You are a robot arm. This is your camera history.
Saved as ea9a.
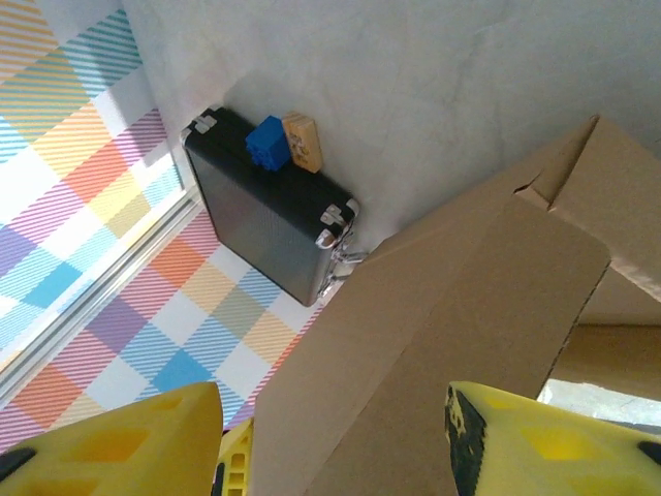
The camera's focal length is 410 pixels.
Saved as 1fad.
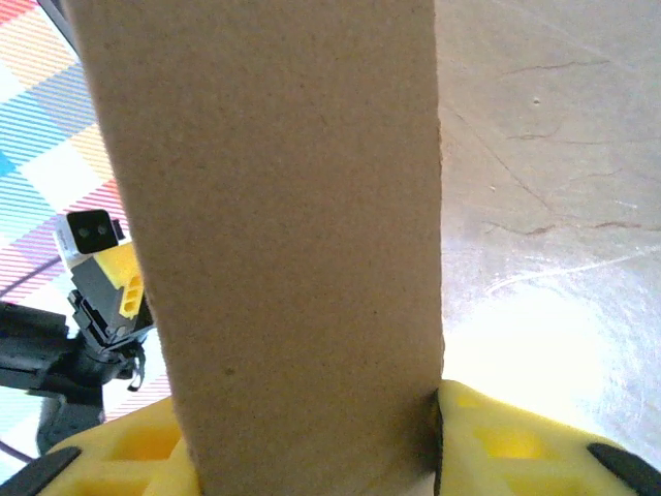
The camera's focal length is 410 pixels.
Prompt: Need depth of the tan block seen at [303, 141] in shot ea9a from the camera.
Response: about 38.2 centimetres

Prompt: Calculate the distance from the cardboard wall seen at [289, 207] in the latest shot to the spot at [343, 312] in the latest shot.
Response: about 2.1 centimetres

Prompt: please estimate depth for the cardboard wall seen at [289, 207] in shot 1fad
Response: about 6.0 centimetres

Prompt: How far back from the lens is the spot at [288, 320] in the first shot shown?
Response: about 90.1 centimetres

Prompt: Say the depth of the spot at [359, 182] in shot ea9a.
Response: about 40.3 centimetres

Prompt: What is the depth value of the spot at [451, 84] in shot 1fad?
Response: about 11.2 centimetres

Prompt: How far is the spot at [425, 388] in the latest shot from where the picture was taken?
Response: about 8.3 centimetres

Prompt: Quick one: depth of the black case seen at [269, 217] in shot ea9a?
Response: about 44.1 centimetres

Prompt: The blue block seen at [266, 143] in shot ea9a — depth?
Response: about 39.1 centimetres

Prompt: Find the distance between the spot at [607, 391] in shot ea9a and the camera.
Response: about 41.0 centimetres

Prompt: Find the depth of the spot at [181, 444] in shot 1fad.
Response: about 6.6 centimetres

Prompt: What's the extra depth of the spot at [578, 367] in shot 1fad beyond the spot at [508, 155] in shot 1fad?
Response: about 3.7 centimetres

